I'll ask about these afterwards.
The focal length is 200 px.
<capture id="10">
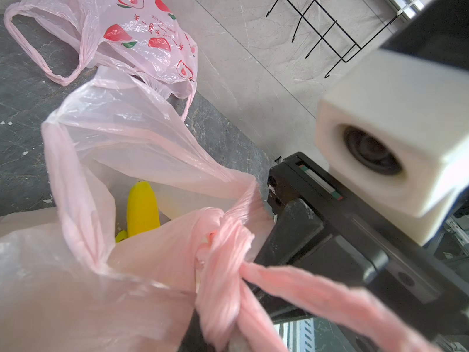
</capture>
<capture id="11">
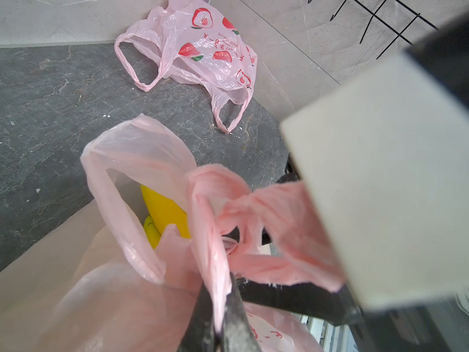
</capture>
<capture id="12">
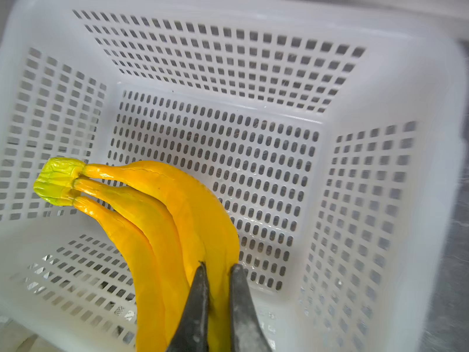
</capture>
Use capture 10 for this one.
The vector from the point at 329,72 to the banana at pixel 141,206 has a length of 61.5 centimetres.
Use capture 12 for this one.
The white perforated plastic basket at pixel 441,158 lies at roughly 11.7 centimetres from the camera.
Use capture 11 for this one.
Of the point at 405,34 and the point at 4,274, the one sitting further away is the point at 405,34.
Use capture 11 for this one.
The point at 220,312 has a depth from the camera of 6.7 centimetres.
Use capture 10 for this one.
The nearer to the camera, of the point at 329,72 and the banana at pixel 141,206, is the banana at pixel 141,206.
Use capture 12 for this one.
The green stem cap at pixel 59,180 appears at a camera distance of 15.3 centimetres.
